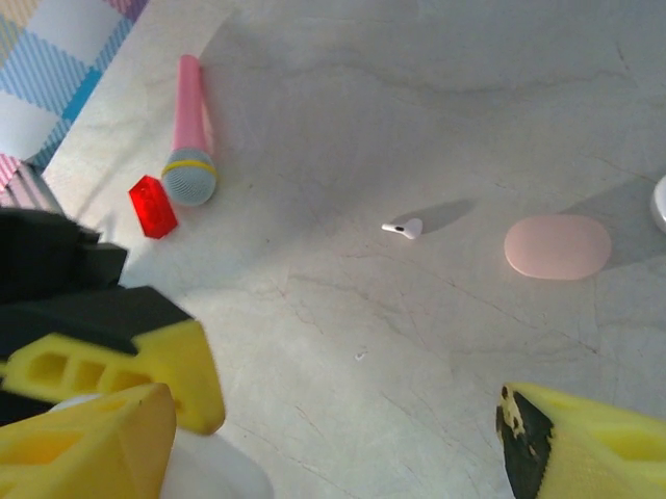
Tell me if the closed pink case would slide into a 3.9 inches opening without touching the sides. (Y/N)
Y
From where this photo was taken, how far away is the marble-patterned table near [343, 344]? I need it in inches. No need to be exact.
13 inches
Which is farther out, the closed pink case or the red brick?
The red brick
The loose earbud and the toy microphone: which is further from the camera?
The toy microphone
